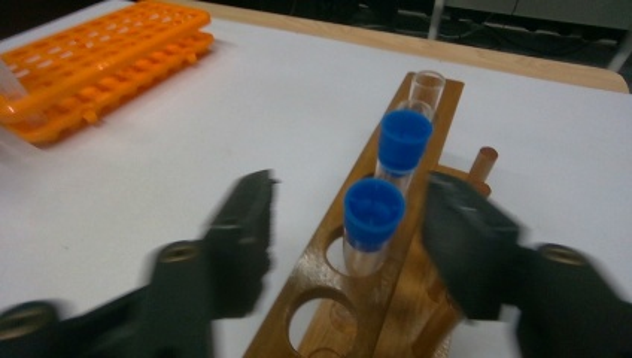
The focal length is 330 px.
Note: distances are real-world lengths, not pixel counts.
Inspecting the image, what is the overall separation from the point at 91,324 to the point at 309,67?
0.362 metres

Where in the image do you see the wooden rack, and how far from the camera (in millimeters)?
(351, 299), 105 millimeters

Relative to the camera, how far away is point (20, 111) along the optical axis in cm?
26.6

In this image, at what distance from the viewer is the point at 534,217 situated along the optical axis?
0.225 meters

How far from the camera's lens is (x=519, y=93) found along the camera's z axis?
330 millimetres

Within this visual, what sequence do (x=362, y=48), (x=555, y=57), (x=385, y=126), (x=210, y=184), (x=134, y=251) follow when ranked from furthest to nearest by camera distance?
(x=555, y=57)
(x=362, y=48)
(x=210, y=184)
(x=134, y=251)
(x=385, y=126)

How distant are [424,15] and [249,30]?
186.7 centimetres

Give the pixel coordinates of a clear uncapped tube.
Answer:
[428,88]

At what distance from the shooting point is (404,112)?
0.348 ft

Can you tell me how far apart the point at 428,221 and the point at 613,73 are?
0.458 metres

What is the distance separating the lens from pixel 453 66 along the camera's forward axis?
0.374 m

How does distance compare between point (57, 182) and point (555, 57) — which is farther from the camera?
point (555, 57)

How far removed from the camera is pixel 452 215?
0.078 metres

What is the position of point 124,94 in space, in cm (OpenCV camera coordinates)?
(-20.5, -9.0, 34.5)

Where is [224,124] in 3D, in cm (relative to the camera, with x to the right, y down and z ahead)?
(-8.9, -5.3, 31.6)

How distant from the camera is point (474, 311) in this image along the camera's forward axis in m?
0.072

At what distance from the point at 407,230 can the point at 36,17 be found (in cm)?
136.5

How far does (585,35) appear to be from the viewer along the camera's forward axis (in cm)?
164.2
